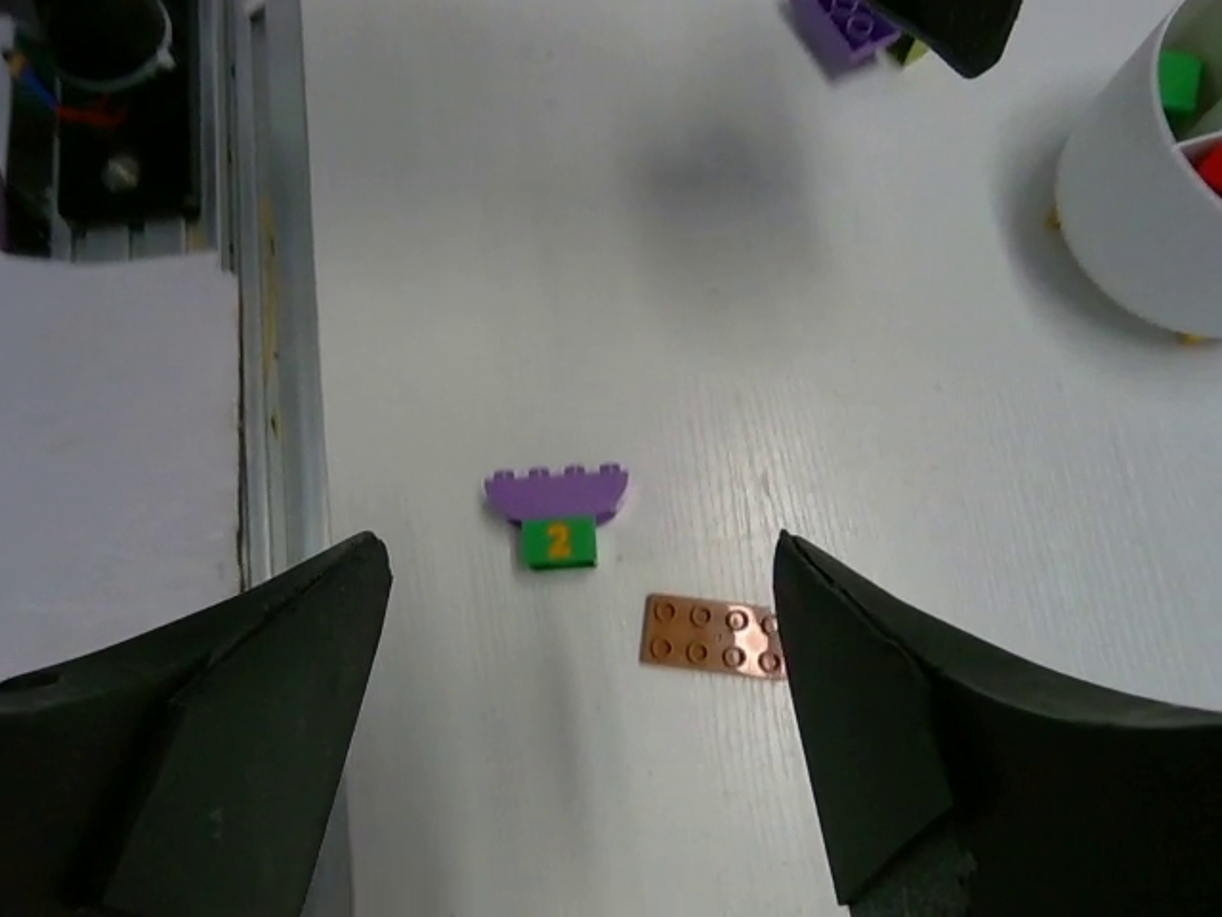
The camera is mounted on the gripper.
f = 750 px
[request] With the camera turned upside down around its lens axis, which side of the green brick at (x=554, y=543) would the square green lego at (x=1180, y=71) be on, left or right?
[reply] Left
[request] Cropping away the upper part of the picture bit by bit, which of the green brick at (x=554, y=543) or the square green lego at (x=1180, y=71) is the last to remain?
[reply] The green brick
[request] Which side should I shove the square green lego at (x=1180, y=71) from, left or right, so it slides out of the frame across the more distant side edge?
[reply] Right
